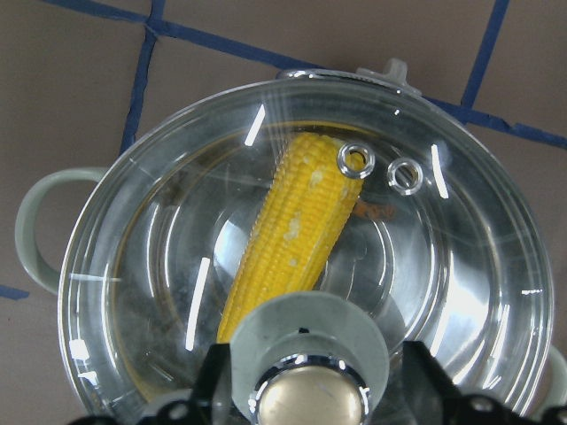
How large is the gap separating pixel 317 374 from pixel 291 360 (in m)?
0.011

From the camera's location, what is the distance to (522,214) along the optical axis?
0.202 meters

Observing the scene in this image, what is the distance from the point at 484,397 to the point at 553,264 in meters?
0.287

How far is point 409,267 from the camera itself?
0.972 ft

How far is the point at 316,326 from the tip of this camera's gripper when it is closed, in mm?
13

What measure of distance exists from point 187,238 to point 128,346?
8.2 centimetres

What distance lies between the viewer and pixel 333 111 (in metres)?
0.196

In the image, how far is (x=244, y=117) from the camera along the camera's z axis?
19.2 cm

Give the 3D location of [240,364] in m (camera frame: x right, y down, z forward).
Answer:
(-0.018, 0.061, 0.167)

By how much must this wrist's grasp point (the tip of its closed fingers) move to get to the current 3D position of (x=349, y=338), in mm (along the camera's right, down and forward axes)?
(13, -8, 3)

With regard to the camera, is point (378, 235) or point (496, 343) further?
point (378, 235)

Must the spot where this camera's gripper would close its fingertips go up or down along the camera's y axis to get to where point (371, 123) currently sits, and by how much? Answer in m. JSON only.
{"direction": "up", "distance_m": 0.102}

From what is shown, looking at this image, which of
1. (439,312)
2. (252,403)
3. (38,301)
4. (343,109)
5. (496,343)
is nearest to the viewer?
(252,403)

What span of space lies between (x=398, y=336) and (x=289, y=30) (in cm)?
24.0

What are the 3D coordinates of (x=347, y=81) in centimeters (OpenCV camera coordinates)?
(2.9, -6.2, 19.0)

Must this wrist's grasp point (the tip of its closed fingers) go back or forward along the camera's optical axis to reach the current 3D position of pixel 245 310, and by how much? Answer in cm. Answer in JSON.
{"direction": "forward", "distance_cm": 9.3}

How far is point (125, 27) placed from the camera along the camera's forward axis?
303mm

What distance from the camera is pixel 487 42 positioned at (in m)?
0.304

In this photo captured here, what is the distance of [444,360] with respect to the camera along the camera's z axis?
0.270 m

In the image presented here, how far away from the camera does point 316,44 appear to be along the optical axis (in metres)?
0.304

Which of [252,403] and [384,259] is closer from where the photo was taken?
[252,403]

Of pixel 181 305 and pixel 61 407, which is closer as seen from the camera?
pixel 181 305

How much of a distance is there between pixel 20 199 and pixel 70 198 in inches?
1.62

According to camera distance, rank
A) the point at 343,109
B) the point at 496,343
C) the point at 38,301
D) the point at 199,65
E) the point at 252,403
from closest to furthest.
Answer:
the point at 252,403 < the point at 343,109 < the point at 496,343 < the point at 199,65 < the point at 38,301

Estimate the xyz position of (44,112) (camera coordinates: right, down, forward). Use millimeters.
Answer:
(-186, -79, 317)

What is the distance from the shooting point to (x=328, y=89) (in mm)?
188

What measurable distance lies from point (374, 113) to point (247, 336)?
0.385ft
